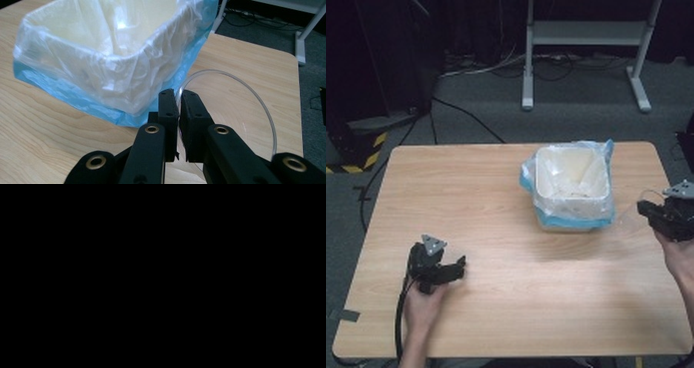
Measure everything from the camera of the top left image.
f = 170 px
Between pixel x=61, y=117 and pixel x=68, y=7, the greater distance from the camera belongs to pixel x=61, y=117.
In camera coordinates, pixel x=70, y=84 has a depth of 19.8 cm.
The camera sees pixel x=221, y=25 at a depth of 165.3 cm.
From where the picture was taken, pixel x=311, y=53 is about 141.4 cm away.
